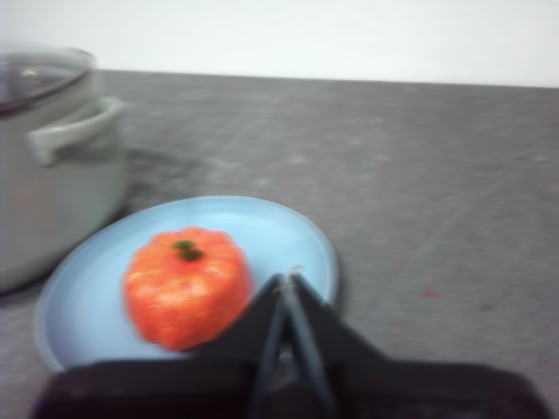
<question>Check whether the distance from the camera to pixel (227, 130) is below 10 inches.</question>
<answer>no</answer>
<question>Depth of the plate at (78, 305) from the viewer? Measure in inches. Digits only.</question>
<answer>10.9</answer>
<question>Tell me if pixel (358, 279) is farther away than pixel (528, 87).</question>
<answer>no</answer>
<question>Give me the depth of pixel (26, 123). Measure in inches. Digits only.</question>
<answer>10.1</answer>
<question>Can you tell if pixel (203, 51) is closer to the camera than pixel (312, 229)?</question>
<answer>no</answer>
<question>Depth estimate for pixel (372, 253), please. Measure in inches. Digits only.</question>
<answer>12.8</answer>
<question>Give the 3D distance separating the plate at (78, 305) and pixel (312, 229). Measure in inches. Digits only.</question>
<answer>7.0</answer>
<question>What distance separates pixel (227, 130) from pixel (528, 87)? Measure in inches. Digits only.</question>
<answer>19.5</answer>
